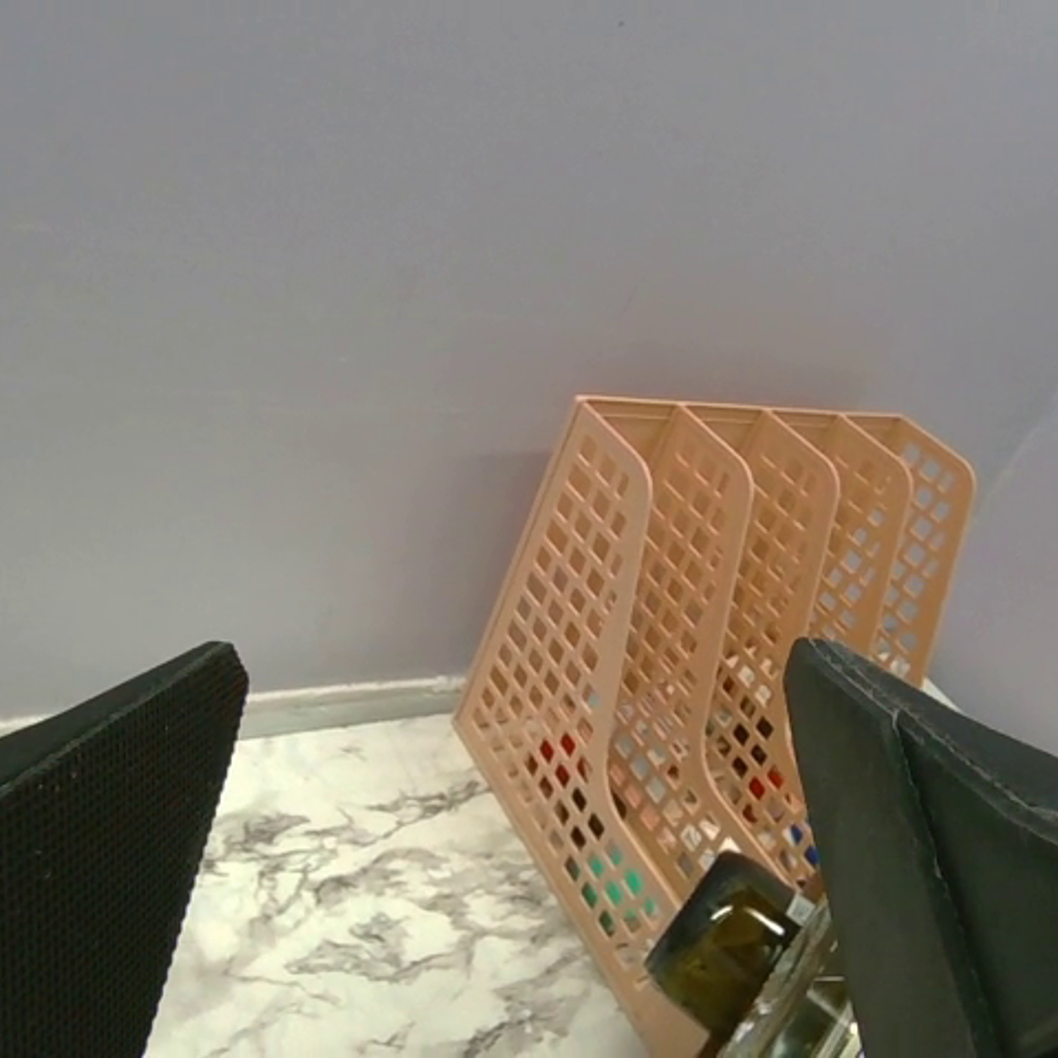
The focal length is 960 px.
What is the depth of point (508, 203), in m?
0.510
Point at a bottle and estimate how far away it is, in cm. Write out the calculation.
Pixel: (732, 926)
Edge pixels: (682, 1005), (772, 875)
Apparent span = √((772 - 682)² + (1005 - 875)²) = 158 px
Physical span ≈ 6.8 cm
Depth = focal length · physical span / apparent span = 960 · 6.8 / 158 = 41.3 cm
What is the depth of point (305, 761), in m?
0.630
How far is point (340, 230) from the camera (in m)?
0.477
